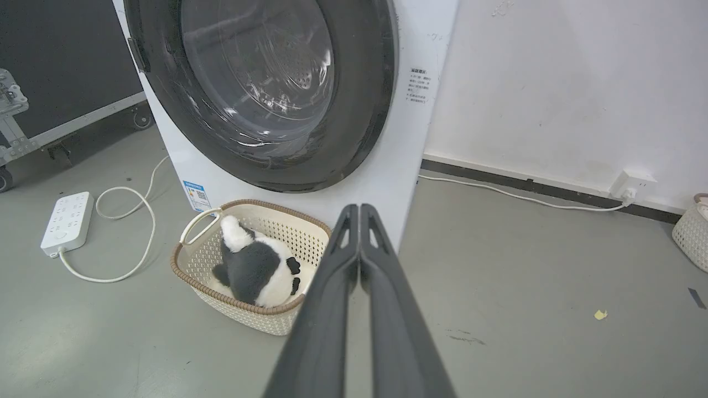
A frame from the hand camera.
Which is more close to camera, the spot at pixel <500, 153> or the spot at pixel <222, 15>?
Comparing how far the spot at pixel <500, 153> and the spot at pixel <222, 15> are from the camera, the nearer is the spot at pixel <222, 15>.
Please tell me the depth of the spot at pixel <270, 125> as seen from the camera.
The spot at pixel <270, 125> has a depth from the camera of 545 mm.
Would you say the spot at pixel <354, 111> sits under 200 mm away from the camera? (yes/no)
No
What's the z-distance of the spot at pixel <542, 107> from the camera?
The photo places the spot at pixel <542, 107> at a depth of 809 mm.
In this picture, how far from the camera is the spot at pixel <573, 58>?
The depth of the spot at pixel <573, 58> is 713 mm.
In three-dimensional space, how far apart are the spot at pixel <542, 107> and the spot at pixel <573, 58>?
From the spot at pixel <542, 107> to the spot at pixel <573, 58> it is 145 mm.
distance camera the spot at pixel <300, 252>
Looking through the camera, the spot at pixel <300, 252> is about 672 mm away.
